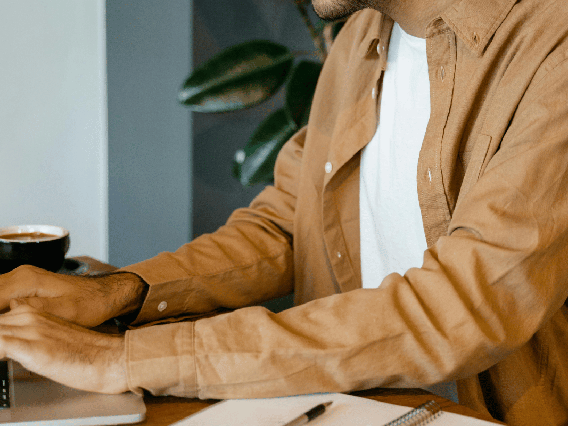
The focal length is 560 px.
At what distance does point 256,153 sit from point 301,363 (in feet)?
4.19

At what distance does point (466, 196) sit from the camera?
64cm

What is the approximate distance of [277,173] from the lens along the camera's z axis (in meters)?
1.16

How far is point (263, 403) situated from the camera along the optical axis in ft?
1.84

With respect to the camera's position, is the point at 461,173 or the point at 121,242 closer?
the point at 461,173

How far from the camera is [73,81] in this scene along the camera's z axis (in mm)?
2347

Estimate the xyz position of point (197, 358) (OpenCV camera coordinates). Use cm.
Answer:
(-9, 15, 57)

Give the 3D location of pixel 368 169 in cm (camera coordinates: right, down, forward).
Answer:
(15, -8, 101)

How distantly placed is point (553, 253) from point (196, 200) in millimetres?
1553

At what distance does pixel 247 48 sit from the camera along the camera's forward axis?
5.65 feet

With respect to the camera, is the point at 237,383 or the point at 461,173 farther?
the point at 461,173

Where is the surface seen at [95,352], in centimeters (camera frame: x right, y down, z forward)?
(-19, 14, 58)

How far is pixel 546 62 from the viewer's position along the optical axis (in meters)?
0.66

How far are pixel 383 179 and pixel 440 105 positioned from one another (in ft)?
0.66

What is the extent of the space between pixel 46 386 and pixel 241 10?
1.65 m

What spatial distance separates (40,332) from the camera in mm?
579

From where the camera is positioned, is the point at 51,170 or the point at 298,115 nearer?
the point at 298,115

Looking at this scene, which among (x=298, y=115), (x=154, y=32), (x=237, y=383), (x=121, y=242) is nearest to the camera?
(x=237, y=383)

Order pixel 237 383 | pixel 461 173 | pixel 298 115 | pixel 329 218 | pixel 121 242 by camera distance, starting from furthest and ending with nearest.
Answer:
pixel 121 242 → pixel 298 115 → pixel 329 218 → pixel 461 173 → pixel 237 383

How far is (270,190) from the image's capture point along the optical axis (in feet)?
3.75

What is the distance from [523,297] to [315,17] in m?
1.76

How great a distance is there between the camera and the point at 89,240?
2.50 meters

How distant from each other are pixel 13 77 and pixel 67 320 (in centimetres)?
191
